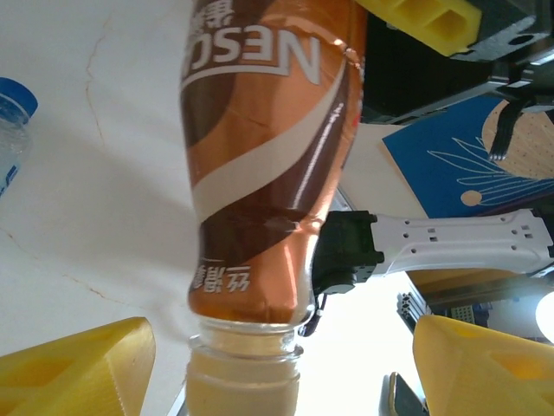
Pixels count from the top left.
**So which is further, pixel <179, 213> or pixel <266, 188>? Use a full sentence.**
Between pixel <179, 213> and pixel <266, 188>, the greater distance from the camera belongs to pixel <179, 213>.

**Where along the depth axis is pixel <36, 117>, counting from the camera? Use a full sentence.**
Looking through the camera, pixel <36, 117> is about 0.298 metres away.

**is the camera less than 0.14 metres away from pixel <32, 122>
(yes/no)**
no

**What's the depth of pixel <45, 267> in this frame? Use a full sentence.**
From the viewpoint of this photo, pixel <45, 267> is 0.265 metres away.

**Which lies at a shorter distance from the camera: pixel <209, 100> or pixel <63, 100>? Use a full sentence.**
The nearer to the camera, of pixel <209, 100> and pixel <63, 100>, is pixel <209, 100>.

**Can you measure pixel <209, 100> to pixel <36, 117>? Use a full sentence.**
From pixel <209, 100> to pixel <36, 117> it is 0.292 metres.

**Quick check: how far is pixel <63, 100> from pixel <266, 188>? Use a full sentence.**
The estimated distance from pixel <266, 188> to pixel <63, 100> is 0.325 metres.

